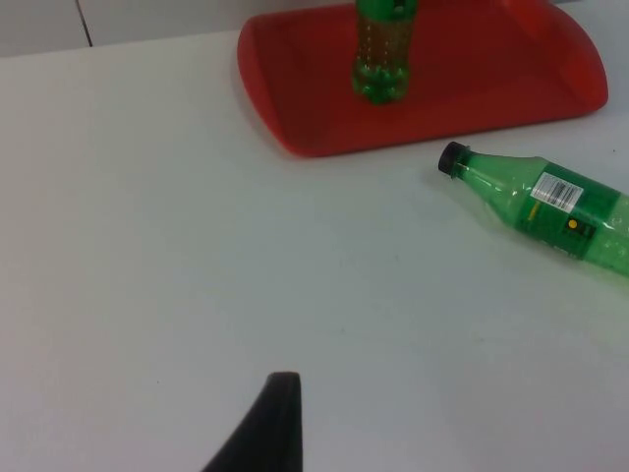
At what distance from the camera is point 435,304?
479 millimetres

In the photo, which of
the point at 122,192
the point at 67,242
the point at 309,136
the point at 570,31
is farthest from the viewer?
the point at 570,31

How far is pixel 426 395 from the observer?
0.43 meters

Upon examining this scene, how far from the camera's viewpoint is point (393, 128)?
24.08 inches

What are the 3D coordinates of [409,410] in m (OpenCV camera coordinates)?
(0.063, 0.114, 0.421)

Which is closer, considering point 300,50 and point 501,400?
point 501,400

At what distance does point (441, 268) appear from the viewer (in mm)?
502

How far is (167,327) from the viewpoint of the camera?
0.46 metres

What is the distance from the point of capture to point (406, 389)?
0.43 meters

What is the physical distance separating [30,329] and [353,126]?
0.35 metres

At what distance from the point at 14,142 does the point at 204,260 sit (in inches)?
9.89

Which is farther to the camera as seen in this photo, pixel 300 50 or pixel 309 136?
pixel 300 50

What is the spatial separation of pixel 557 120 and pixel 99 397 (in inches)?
19.98

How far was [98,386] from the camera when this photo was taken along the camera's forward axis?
43.1cm

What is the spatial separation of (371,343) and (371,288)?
5.1cm

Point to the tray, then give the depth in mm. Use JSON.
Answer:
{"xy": [295, 109], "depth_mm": 631}

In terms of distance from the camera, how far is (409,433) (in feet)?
1.35

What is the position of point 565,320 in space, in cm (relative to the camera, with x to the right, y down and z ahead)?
(19.2, 5.7, 47.2)
